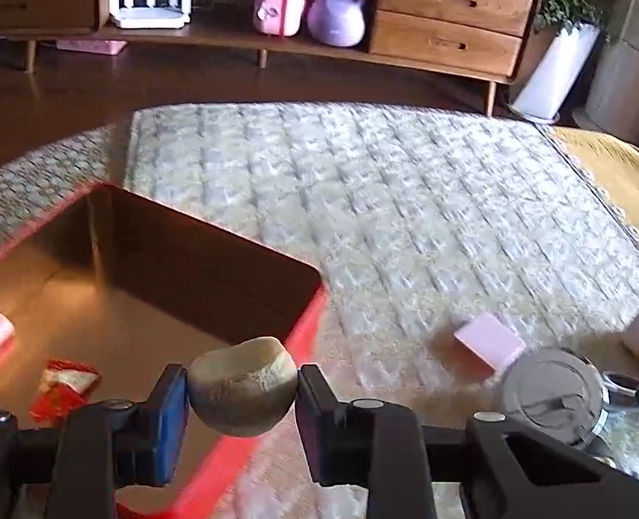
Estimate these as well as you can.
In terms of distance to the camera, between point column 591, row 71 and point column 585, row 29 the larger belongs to point column 591, row 71.
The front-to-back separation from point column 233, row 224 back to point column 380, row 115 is 0.183 meters.
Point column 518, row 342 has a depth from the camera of 0.391 meters.
